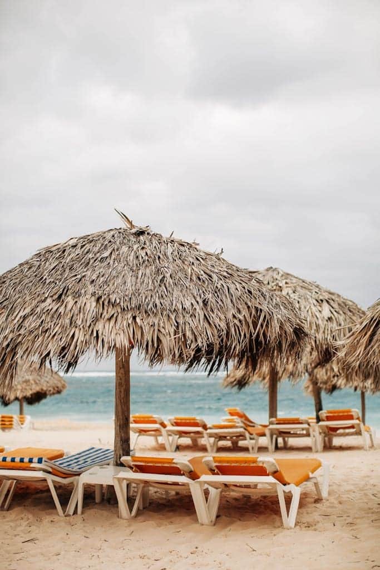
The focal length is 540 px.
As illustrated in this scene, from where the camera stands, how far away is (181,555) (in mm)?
3781

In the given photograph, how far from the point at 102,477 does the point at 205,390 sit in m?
43.4

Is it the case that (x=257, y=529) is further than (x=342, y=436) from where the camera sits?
No

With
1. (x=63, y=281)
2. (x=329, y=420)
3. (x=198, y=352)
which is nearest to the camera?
(x=63, y=281)

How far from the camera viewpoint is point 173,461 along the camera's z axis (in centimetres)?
436

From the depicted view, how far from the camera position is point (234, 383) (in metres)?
12.4

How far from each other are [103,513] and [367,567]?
8.01 ft

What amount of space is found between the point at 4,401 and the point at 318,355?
936cm

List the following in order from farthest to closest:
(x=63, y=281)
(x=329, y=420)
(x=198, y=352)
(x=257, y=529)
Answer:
(x=329, y=420), (x=198, y=352), (x=63, y=281), (x=257, y=529)

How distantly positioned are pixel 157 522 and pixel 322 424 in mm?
5094

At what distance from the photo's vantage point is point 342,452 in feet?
28.8

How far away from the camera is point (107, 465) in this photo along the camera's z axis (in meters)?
5.23

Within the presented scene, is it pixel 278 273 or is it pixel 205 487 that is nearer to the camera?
pixel 205 487

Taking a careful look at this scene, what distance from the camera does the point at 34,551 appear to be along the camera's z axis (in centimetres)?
393

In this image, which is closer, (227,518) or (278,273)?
(227,518)

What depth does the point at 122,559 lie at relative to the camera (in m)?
3.76

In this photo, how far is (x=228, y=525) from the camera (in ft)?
14.2

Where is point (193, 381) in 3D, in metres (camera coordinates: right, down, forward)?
(0.40, 10.04, 55.72)

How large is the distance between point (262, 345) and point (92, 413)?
33044mm

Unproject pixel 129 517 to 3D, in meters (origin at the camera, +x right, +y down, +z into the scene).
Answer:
(-0.52, 2.01, 4.63)

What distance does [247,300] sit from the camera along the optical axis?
510 centimetres

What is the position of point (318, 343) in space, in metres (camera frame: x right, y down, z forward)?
(2.28, 1.03, 9.51)

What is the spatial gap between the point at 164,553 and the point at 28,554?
3.23ft
